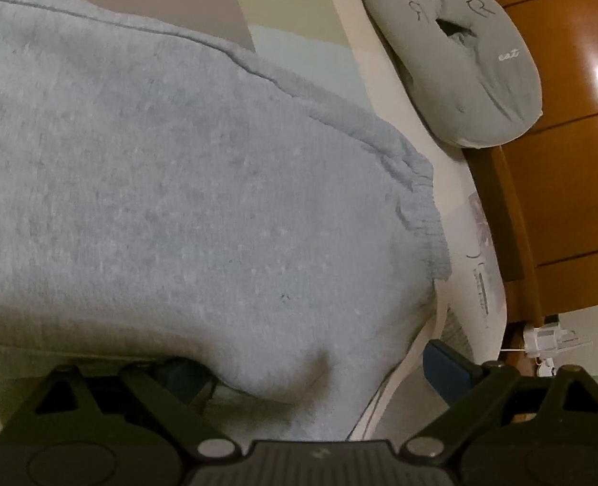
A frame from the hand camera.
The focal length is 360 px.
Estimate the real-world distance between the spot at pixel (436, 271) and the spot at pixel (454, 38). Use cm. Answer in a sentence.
The actual distance between the spot at pixel (436, 271) and the spot at pixel (454, 38) is close to 42.4cm.
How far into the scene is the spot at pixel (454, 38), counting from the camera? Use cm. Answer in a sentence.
The camera is separated from the spot at pixel (454, 38) by 49.6cm.
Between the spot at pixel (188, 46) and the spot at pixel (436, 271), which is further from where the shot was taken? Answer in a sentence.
Of the spot at pixel (436, 271) and the spot at pixel (188, 46), the camera is farther from the spot at pixel (436, 271).
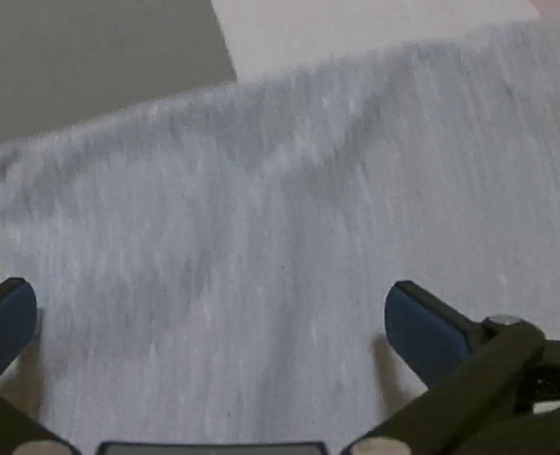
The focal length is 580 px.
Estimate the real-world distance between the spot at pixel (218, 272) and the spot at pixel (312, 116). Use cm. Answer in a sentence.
The actual distance between the spot at pixel (218, 272) and the spot at pixel (312, 116) is close to 7.0cm.
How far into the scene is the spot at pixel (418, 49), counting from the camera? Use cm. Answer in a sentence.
The camera is separated from the spot at pixel (418, 49) by 23.1cm.
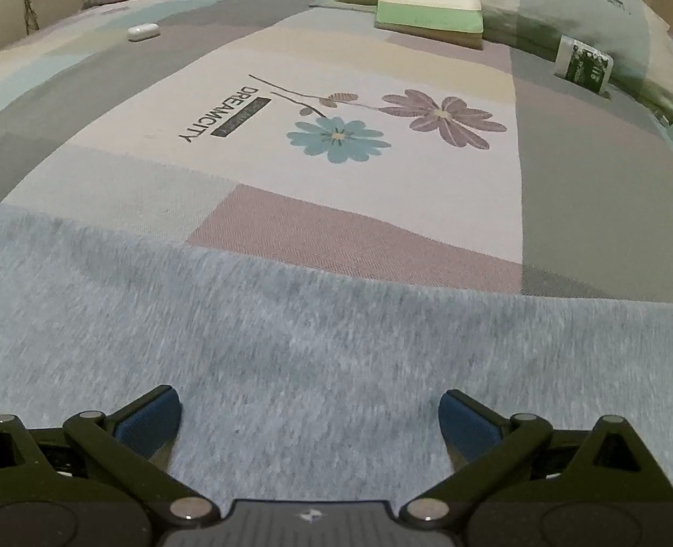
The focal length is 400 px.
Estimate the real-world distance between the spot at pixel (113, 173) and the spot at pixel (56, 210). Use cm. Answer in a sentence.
The actual distance between the spot at pixel (113, 173) and the spot at pixel (56, 210) is close to 4.7cm.
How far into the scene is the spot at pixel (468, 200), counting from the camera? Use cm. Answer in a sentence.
The camera is separated from the spot at pixel (468, 200) by 24.1cm.
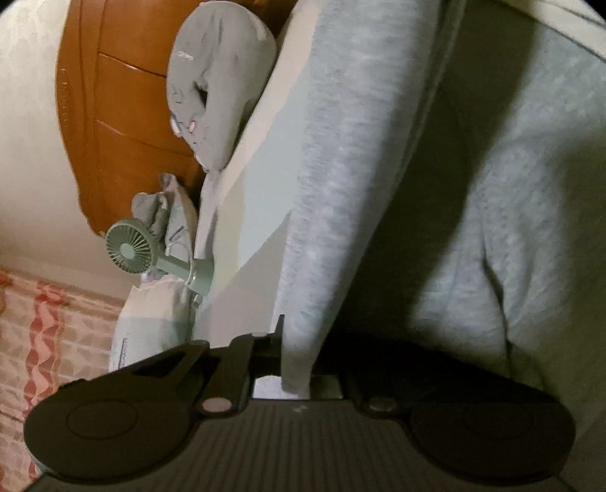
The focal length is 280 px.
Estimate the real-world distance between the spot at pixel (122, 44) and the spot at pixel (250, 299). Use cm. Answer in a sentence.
The actual distance between the spot at pixel (122, 44) and the spot at pixel (250, 299) is close to 71.4cm.
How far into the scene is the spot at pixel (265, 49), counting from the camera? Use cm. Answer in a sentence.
The camera is separated from the spot at pixel (265, 49) by 34.5cm.
